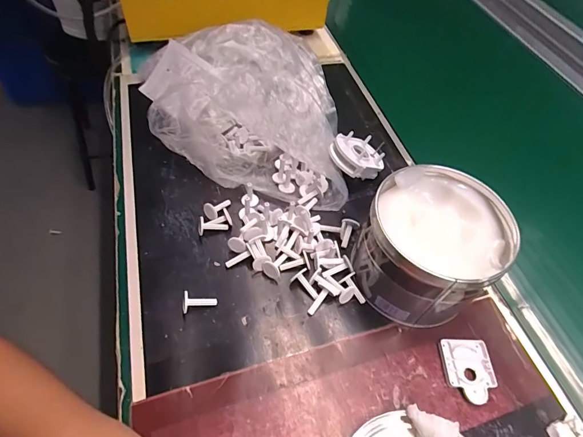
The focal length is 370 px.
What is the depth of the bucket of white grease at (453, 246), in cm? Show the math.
Edge pixels: (352, 247), (519, 247)
Actual size ≈ 16.8 cm
Size in pixels = 519 - 352 = 167 px
Depth = focal length × actual size / size in pixels = 370 × 16.8 / 167 = 37.2 cm
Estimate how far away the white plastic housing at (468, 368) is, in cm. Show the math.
Edge pixels: (459, 339), (478, 405)
Actual size ≈ 6.5 cm
Size in pixels = √((478 - 459)² + (405 - 339)²) = 69 px
Depth = focal length × actual size / size in pixels = 370 × 6.5 / 69 = 34.9 cm
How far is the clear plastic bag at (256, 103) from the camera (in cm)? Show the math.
Edge pixels: (147, 116), (338, 116)
Actual size ≈ 24.9 cm
Size in pixels = 338 - 147 = 191 px
Depth = focal length × actual size / size in pixels = 370 × 24.9 / 191 = 48.2 cm
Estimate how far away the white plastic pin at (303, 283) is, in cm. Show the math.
Edge pixels: (301, 269), (315, 299)
Actual size ≈ 3.4 cm
Size in pixels = √((315 - 301)² + (299 - 269)²) = 33 px
Depth = focal length × actual size / size in pixels = 370 × 3.4 / 33 = 38.1 cm
